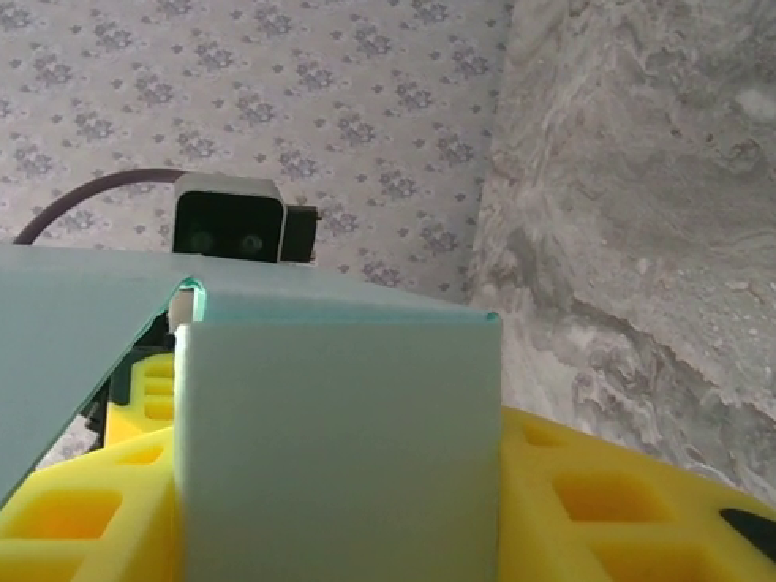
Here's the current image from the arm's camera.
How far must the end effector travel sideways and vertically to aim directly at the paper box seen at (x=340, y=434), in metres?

0.001 m to the right, then 0.019 m up.

